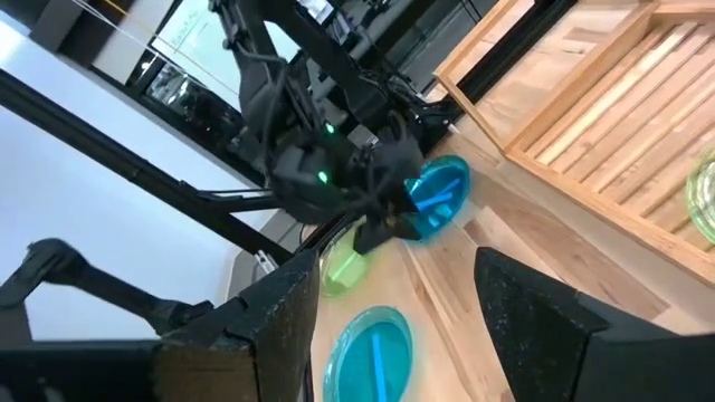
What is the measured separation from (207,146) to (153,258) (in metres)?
1.178

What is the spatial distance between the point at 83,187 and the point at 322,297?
9.682ft

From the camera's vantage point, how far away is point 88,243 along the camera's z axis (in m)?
2.705

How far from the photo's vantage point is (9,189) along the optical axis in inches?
94.20

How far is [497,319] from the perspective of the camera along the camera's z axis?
0.090 m

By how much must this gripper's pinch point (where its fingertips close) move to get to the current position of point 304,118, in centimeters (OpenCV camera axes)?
(-7.2, -10.6, 27.1)

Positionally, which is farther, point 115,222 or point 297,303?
point 115,222

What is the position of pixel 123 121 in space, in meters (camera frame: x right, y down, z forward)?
(-2.138, -0.725, 3.201)

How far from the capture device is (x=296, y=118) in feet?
1.265

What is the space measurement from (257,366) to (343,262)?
2.001 ft

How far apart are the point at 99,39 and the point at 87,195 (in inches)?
54.51

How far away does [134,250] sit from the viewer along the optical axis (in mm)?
2856

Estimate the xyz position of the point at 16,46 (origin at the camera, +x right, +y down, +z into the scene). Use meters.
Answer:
(-2.788, -1.254, 2.891)

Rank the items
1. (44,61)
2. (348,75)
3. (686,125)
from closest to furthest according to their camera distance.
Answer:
(686,125) < (348,75) < (44,61)

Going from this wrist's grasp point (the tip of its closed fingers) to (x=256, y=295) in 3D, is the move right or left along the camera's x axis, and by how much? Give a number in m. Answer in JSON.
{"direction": "left", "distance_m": 0.032}

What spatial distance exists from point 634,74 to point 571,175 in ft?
0.490

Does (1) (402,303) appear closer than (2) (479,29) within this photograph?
No

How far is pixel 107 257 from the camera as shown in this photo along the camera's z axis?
2.744 m

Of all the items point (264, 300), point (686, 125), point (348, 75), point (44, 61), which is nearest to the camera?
point (264, 300)

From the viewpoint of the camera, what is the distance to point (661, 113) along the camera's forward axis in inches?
14.50

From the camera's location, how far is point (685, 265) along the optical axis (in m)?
0.271

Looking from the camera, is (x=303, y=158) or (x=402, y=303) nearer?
(x=303, y=158)

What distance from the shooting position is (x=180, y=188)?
2.068ft

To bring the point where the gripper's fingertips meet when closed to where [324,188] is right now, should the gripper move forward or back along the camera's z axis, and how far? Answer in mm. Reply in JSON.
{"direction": "forward", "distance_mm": 250}

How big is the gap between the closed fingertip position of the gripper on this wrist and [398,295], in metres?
0.417

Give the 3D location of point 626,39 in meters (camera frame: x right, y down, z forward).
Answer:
(0.328, -0.203, 0.447)

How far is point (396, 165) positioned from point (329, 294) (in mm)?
311
